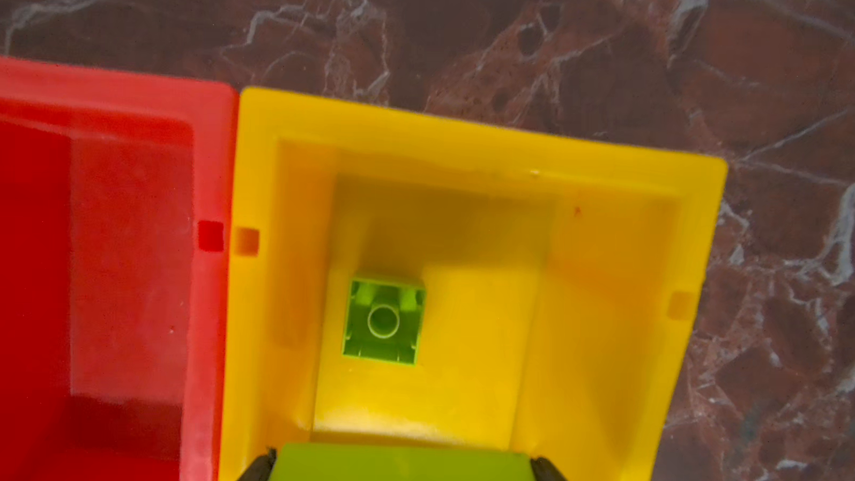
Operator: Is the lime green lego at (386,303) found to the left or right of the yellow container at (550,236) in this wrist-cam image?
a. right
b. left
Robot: b. left
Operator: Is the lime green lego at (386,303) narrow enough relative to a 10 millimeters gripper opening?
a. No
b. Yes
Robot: a. No
